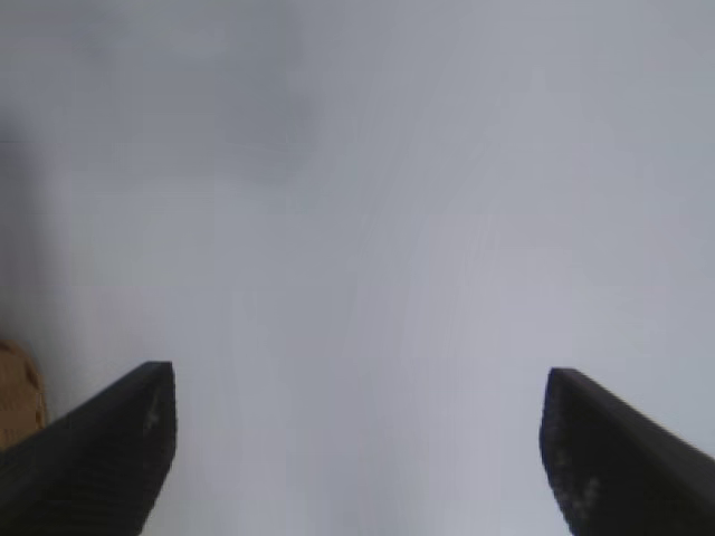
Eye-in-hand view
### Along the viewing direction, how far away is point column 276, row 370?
roughly 309 mm

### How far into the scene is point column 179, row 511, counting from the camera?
roughly 315 mm

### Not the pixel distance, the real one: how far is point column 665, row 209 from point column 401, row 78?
roughly 155 mm

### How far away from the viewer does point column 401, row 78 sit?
roughly 296 mm

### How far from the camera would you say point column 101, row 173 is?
roughly 298 mm

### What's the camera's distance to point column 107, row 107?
roughly 295 mm

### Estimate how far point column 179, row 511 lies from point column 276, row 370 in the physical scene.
roughly 95 mm

